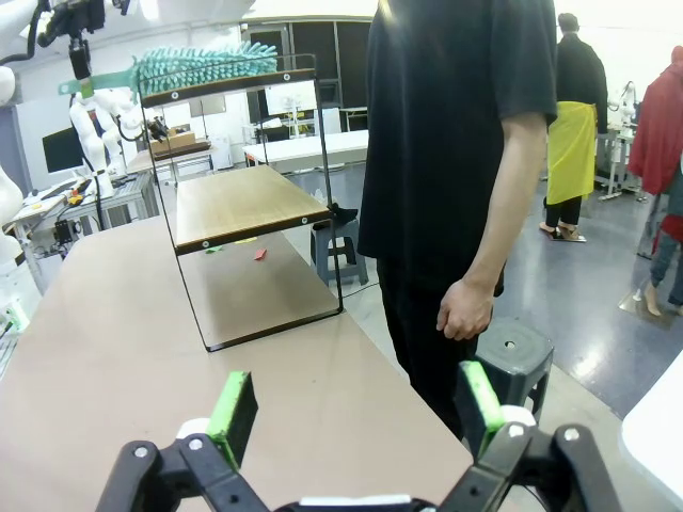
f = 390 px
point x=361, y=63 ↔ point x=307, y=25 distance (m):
1.4
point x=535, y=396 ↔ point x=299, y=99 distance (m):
5.4
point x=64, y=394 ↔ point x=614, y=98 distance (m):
5.8
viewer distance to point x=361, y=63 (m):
7.3
